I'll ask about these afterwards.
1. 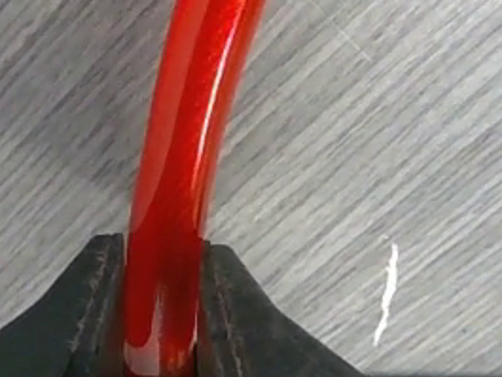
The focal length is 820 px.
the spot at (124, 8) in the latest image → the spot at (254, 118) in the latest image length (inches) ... 1.3
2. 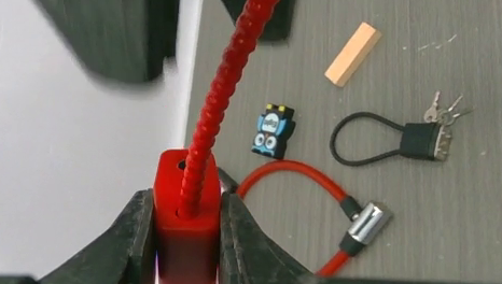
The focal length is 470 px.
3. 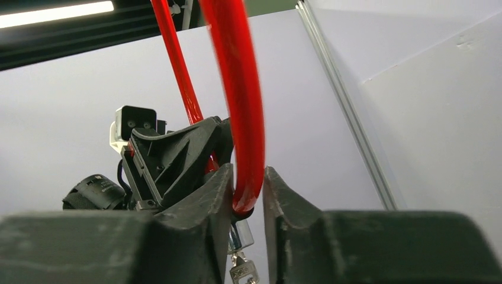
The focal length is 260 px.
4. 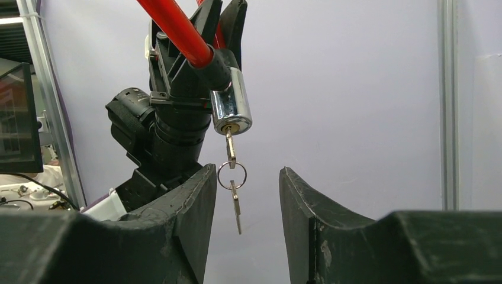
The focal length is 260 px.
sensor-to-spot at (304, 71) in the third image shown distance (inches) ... 33.0
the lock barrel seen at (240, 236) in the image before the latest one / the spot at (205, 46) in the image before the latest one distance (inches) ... 26.7
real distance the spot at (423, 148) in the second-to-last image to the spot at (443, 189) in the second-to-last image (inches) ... 4.7
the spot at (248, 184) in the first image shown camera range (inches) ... 6.3
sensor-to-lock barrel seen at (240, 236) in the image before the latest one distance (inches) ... 7.0
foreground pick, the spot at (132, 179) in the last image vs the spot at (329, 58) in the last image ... spot at (132, 179) in the last image
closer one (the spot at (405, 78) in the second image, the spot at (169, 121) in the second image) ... spot at (405, 78) in the second image
